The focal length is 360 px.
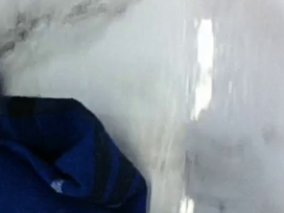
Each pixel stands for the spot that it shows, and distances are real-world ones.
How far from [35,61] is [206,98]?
57 mm

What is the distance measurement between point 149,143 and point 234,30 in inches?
1.62

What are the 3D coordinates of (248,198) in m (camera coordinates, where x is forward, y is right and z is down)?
(0.097, 0.031, 0.025)

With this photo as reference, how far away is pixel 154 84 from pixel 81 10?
0.034 meters

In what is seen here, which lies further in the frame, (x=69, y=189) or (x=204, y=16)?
(x=204, y=16)

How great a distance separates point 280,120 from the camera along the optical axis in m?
0.097

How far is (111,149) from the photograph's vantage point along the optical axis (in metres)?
0.090

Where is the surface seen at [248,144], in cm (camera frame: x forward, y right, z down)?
(9.9, 3.0, 1.0)

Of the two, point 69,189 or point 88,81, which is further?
point 88,81

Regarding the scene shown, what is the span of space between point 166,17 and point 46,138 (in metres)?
0.051

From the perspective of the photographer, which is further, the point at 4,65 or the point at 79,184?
the point at 4,65

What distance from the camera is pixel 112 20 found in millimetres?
111

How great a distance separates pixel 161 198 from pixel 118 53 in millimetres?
45

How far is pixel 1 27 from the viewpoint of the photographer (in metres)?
0.119

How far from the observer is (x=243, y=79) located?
0.101m

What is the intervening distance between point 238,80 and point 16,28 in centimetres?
7.6

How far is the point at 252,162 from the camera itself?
0.321 ft

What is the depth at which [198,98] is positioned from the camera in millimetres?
103

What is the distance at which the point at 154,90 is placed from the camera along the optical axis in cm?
10.6

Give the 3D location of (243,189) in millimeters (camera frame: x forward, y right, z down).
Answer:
(97, 29, 23)

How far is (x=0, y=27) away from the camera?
0.120 meters
